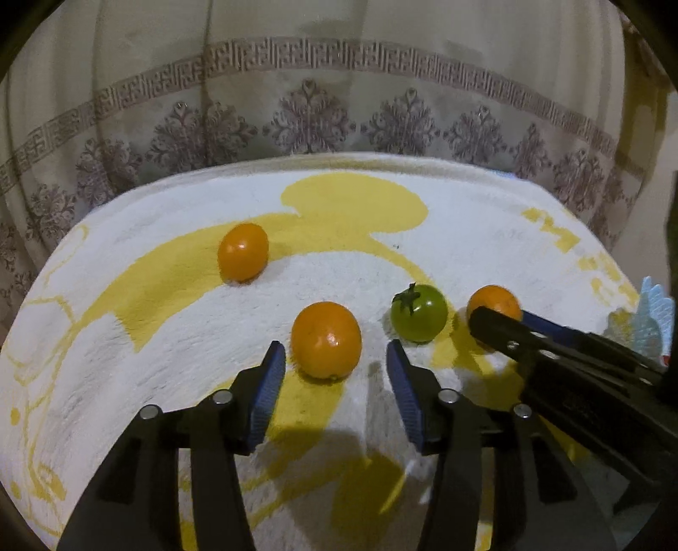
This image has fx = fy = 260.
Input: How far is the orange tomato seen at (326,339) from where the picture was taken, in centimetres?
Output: About 12.4 cm.
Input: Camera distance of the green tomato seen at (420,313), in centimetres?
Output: About 13.8 cm.
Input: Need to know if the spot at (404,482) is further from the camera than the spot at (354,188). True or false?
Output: False.
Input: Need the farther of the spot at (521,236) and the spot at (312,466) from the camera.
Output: The spot at (521,236).
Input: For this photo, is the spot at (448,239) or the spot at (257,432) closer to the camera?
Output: The spot at (257,432).
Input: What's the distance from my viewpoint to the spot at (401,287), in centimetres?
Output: About 18.2 cm.
